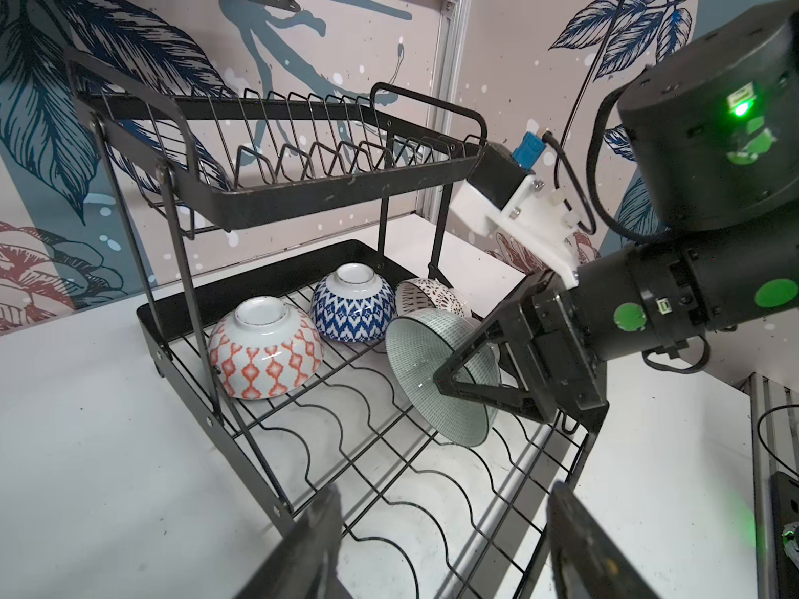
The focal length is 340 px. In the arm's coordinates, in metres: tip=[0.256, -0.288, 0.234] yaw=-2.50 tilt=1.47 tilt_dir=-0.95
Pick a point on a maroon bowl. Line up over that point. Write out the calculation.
Maroon bowl: at (429, 294)
Going straight down, the gripper lands: below the picture
Offset right in the picture ≈ 0.005 m
Offset up in the picture ≈ 0.257 m
Picture right, in the arm's axes = (cos(yaw), sin(yaw)) = (cos(-2.50), sin(-2.50)) = (-0.801, -0.598)
Picture up, in the arm's axes = (-sin(yaw), cos(yaw)) = (0.598, -0.801)
Move = offset right × picture right + offset up × picture up = 0.005 × (-0.801, -0.598) + 0.257 × (0.598, -0.801) = (0.150, -0.209) m
Goal = tip + move = (0.256, -0.288) + (0.150, -0.209) = (0.406, -0.497) m
Distance to move = √(0.150² + (-0.209)²) = 0.257 m
Lined up before the move (within 0.02 m)? 0.257 ≥ 0.02, so no
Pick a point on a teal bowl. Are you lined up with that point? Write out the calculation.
Teal bowl: at (426, 356)
Going straight down, the gripper lands: below the picture
Offset right in the picture ≈ 0.005 m
Offset up in the picture ≈ 0.174 m
Picture right, in the arm's axes = (cos(yaw), sin(yaw)) = (cos(-2.50), sin(-2.50)) = (-0.801, -0.598)
Picture up, in the arm's axes = (-sin(yaw), cos(yaw)) = (0.598, -0.801)
Move = offset right × picture right + offset up × picture up = 0.005 × (-0.801, -0.598) + 0.174 × (0.598, -0.801) = (0.100, -0.142) m
Goal = tip + move = (0.256, -0.288) + (0.100, -0.142) = (0.356, -0.430) m
Distance to move = √(0.100² + (-0.142)²) = 0.174 m
Lined up (within 0.02 m)? 0.174 ≥ 0.02, so no
